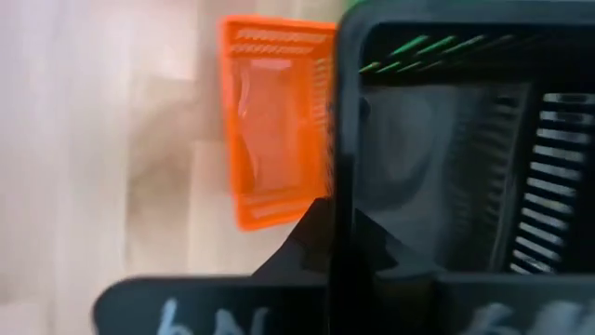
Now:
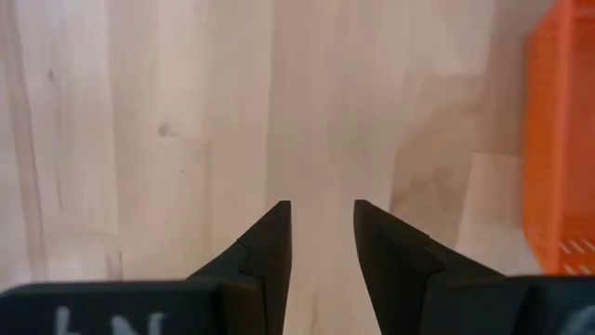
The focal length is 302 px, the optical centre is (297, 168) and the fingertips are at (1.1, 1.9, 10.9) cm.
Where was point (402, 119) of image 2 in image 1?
[131, 113]
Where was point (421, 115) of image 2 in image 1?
[148, 110]
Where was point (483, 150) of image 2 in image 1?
[200, 138]
